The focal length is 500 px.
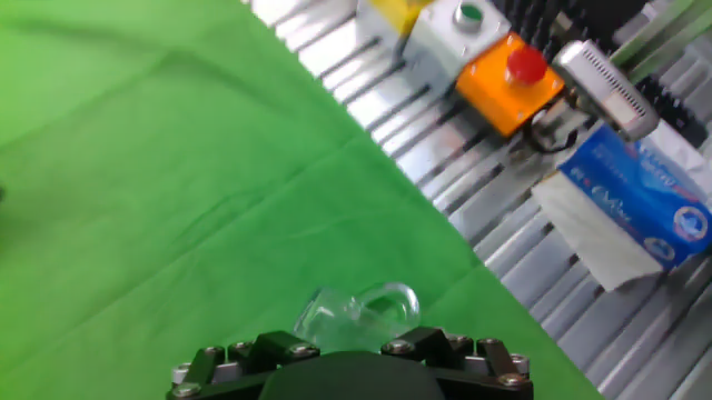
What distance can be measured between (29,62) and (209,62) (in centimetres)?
13.9

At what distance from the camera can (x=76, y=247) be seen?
1.226 ft

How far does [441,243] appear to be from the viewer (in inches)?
16.50

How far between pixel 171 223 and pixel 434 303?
0.703 feet

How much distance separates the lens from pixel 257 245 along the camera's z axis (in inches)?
15.51

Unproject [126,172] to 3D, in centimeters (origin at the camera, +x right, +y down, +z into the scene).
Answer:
(-18.1, -1.8, 39.2)

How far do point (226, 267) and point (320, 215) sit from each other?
0.08 m

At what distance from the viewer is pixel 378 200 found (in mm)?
424

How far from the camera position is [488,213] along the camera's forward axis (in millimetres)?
435

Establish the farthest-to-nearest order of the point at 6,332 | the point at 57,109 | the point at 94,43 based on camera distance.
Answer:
the point at 94,43
the point at 57,109
the point at 6,332

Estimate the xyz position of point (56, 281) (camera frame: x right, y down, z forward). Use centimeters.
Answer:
(-22.0, 6.3, 36.7)

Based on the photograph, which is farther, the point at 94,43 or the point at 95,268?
the point at 94,43

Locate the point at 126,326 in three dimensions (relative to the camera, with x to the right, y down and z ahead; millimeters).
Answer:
(-169, 95, 366)

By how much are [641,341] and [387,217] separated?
23.7 cm

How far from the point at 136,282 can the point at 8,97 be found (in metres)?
0.18

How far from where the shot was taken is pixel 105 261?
37.4 centimetres

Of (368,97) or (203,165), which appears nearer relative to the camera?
(203,165)

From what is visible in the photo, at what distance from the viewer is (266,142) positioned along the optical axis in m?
0.42

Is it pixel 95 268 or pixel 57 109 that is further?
pixel 57 109

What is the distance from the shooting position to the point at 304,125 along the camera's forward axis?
0.43m

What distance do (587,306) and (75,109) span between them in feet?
1.47

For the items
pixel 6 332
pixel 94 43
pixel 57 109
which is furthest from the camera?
pixel 94 43

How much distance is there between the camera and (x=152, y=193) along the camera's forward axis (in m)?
0.39
